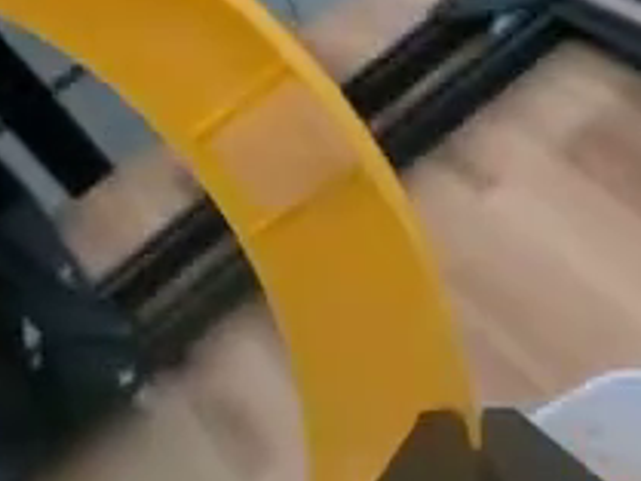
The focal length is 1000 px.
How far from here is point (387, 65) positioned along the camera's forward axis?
59.6cm

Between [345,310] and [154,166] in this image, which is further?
[154,166]

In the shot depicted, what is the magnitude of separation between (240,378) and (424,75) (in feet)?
0.694

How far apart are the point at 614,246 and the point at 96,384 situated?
0.888 ft

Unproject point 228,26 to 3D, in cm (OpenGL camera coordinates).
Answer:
(-1.0, 2.3, -10.7)

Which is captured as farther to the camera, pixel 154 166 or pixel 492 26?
pixel 154 166

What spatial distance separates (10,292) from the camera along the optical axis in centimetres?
50.7

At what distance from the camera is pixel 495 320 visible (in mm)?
465

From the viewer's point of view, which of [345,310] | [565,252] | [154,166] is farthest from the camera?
[154,166]

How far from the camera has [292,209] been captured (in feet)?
0.361

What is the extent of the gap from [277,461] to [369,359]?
0.368 metres

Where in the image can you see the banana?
(397,405)

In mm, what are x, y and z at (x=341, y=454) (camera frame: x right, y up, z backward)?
(3, -25, -117)

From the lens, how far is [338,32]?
2.203 feet

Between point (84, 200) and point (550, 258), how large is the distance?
0.336 metres

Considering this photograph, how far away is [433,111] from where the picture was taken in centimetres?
56.2

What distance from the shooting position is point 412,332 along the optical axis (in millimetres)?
108

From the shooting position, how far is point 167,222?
59.7 centimetres
